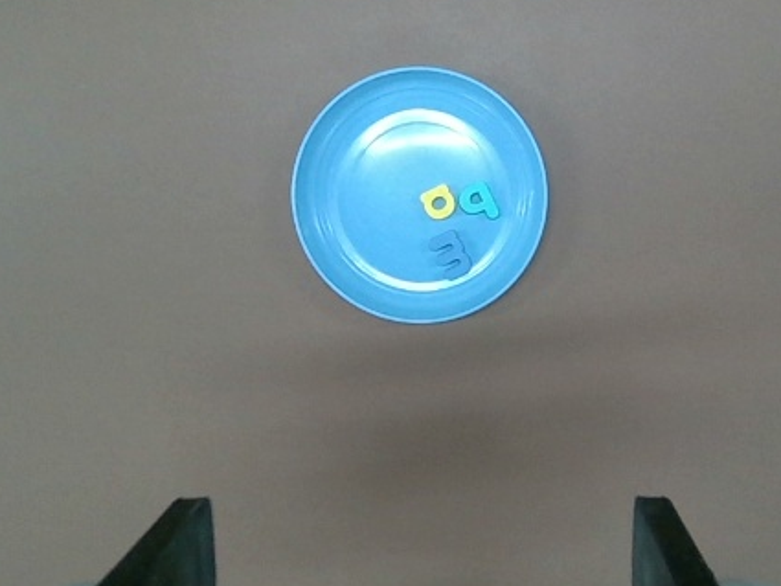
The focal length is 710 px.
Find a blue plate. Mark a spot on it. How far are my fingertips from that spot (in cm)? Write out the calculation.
Where the fingertips would meet: pixel (426, 514), depth ≈ 16.4 cm
Blue plate: pixel (418, 171), depth ≈ 56.3 cm
Forward = object depth - fingertip depth = 56.3 - 16.4 = 39.9 cm
Right of the fingertips ≈ -3.1 cm
Down from the fingertips ≈ -12.0 cm
Total distance = √(forward² + right² + down²) = √(39.9² + (-3.1)² + (-12.0)²) = 41.8 cm
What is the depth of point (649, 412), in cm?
58.7
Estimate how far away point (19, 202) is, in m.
0.576
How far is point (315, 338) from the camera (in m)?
0.584
